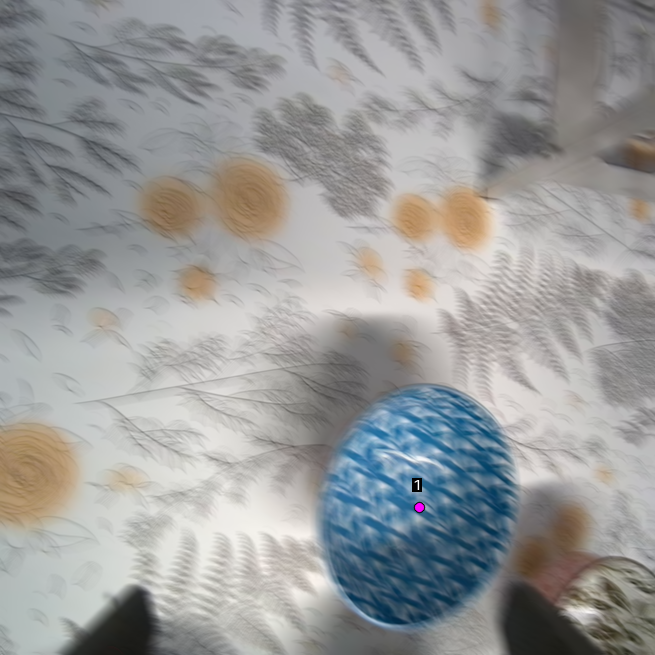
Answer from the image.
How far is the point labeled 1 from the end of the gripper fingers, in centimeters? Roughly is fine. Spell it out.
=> eighteen centimetres
